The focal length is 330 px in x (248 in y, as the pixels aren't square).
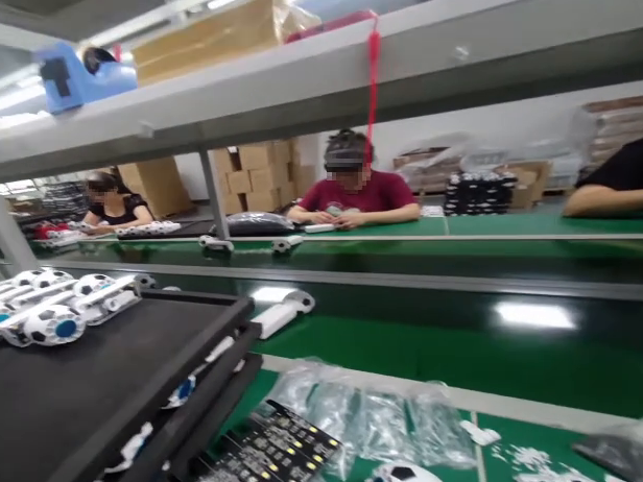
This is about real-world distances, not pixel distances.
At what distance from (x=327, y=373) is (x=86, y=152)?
1766mm

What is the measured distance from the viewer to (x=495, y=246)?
5.256ft

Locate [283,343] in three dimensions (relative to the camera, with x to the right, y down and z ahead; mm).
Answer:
(-69, 266, 621)

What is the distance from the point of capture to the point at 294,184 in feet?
19.459

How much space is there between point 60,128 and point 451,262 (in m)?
1.675

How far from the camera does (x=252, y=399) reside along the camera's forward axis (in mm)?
401

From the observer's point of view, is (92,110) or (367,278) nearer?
(92,110)

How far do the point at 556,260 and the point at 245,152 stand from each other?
13.849ft

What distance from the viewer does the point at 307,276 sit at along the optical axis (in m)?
1.203

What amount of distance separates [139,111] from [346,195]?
4.289 ft

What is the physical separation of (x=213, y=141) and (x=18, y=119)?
0.804 metres

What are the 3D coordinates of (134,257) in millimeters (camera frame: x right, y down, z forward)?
(-1310, 127, 2112)

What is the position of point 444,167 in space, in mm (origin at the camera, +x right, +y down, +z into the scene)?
(2040, -1678, 7116)

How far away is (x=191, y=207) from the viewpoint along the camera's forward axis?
581.3 centimetres

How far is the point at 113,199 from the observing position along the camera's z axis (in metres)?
1.879

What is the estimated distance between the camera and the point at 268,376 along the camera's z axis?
0.458 m

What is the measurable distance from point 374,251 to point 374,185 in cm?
38.5

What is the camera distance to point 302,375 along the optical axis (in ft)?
1.434

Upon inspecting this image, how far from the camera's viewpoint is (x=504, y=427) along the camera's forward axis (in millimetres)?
397
